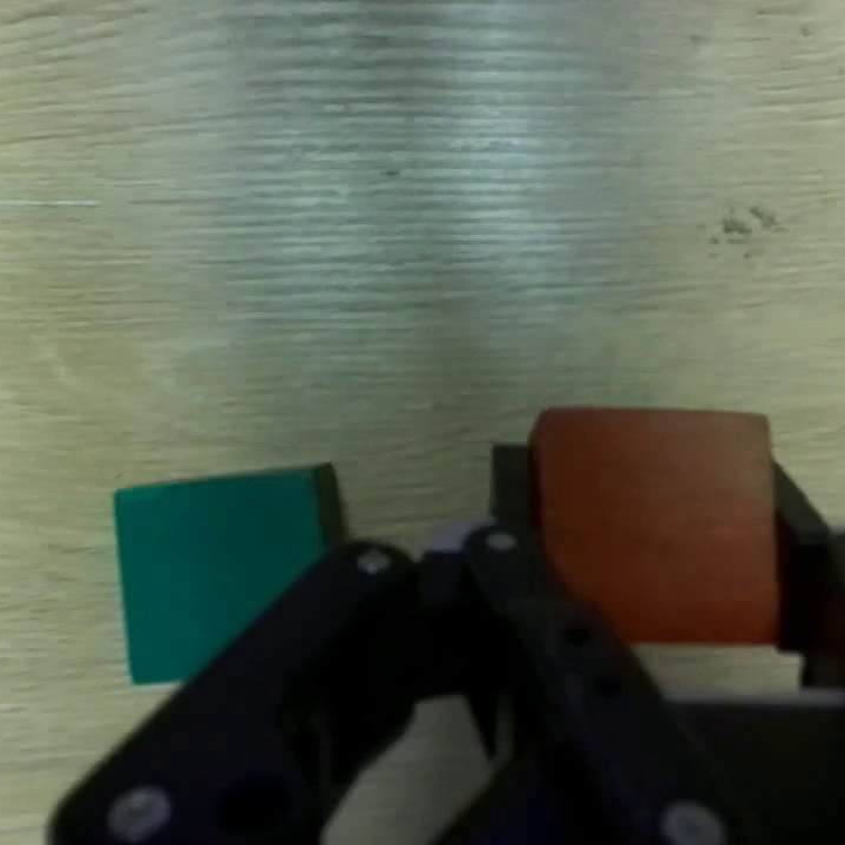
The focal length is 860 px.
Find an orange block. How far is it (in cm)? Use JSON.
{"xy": [653, 477], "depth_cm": 15.0}
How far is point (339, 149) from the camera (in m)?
0.278
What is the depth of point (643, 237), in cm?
28.1
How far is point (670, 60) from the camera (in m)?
0.282
